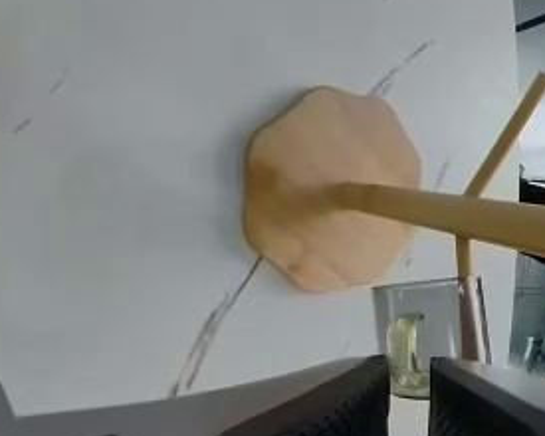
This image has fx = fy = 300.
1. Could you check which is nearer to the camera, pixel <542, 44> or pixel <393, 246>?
pixel <393, 246>
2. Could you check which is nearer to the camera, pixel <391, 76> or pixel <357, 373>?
pixel <357, 373>
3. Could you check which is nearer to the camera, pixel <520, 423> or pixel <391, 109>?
pixel <520, 423>
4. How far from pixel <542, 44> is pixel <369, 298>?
~2.576 m
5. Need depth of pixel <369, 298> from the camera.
~0.265 m
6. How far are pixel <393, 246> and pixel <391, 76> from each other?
~0.154 m
